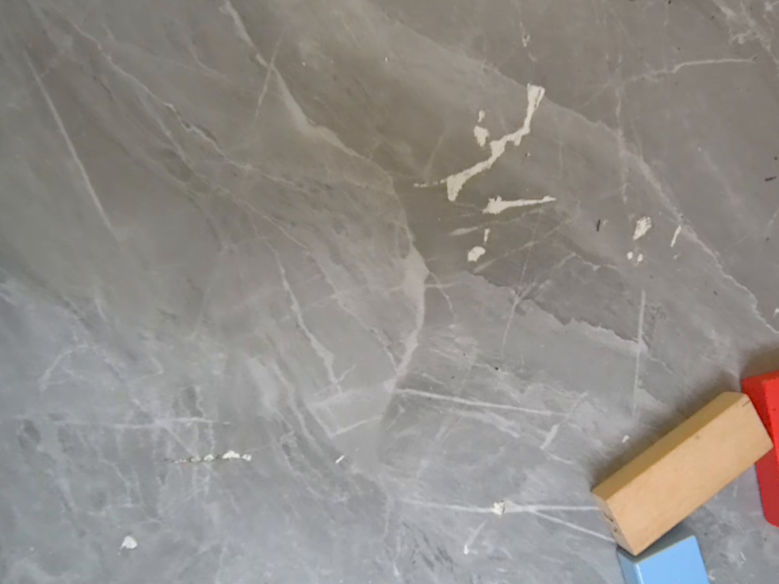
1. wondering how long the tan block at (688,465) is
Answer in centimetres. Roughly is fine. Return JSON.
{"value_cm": 8}
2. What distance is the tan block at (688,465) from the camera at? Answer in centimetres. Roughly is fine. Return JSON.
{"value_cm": 21}
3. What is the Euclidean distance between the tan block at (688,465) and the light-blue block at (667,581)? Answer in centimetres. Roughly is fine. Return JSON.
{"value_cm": 4}
